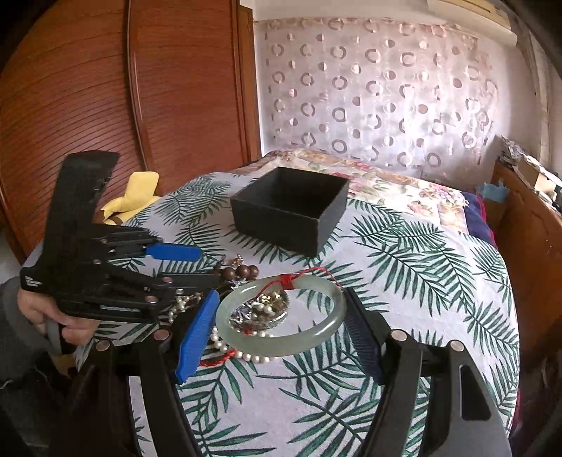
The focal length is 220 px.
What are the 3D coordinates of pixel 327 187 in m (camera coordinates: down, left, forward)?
(-0.078, -0.074, 0.328)

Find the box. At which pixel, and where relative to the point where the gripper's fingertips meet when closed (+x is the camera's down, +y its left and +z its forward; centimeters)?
[292, 214], offset (-6.1, -1.2, 11.0)

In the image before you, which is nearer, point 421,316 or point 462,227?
point 421,316

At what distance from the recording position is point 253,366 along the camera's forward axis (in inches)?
6.36

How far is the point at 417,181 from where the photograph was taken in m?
1.114

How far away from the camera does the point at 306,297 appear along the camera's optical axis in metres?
0.217

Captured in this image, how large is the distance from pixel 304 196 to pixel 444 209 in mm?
954

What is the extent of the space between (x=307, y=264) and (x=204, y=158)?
3.548 feet

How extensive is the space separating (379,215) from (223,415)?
341 millimetres

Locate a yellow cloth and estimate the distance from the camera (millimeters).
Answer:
(130, 200), 569 millimeters

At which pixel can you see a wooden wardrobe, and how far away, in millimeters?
(123, 105), 604 millimeters

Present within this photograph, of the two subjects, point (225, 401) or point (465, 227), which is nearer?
point (225, 401)

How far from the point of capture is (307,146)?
213.1 cm

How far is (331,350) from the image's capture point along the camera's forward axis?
6.64 inches

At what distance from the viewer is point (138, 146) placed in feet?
2.492

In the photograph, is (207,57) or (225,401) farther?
(207,57)

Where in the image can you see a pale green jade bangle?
(281,316)

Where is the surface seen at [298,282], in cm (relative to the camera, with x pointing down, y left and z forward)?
(2.7, -1.1, 12.9)

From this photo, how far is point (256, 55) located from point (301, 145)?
46.80 inches

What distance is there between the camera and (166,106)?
77.3 centimetres

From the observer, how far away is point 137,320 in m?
0.111
